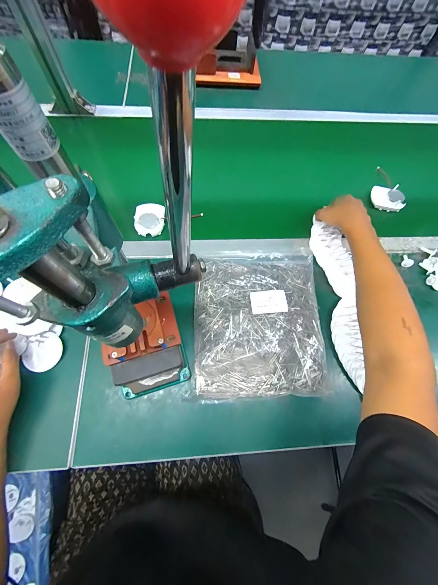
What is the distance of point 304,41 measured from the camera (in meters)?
1.546

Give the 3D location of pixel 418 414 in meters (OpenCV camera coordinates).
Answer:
(0.195, 0.120, 0.236)

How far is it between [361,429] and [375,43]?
2.383 meters

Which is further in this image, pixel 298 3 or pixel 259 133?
pixel 298 3

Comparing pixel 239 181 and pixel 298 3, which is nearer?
pixel 239 181

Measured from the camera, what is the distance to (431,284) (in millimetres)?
487

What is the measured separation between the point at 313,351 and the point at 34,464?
1.471ft

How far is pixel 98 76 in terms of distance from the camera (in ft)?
3.084

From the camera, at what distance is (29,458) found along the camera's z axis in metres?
0.347

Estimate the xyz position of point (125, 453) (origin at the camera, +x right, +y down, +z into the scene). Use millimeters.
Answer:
(-142, 244, 365)

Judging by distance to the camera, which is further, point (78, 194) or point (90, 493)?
point (90, 493)

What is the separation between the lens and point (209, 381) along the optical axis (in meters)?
0.396

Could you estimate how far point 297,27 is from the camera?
148.6cm

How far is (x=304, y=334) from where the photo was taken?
1.309 feet

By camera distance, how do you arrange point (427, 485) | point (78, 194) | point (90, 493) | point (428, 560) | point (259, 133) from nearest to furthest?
point (78, 194), point (428, 560), point (427, 485), point (90, 493), point (259, 133)

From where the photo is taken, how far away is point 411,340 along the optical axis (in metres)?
0.273

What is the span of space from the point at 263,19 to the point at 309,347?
2.062m

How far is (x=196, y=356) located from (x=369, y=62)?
1.907m

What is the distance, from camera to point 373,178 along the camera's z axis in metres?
0.592

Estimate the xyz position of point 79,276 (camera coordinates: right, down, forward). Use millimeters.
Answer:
(-86, -10, 149)

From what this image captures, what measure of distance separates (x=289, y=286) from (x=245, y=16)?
195.4cm

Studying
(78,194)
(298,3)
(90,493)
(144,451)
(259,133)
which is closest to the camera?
(78,194)

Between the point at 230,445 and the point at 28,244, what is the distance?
0.390m
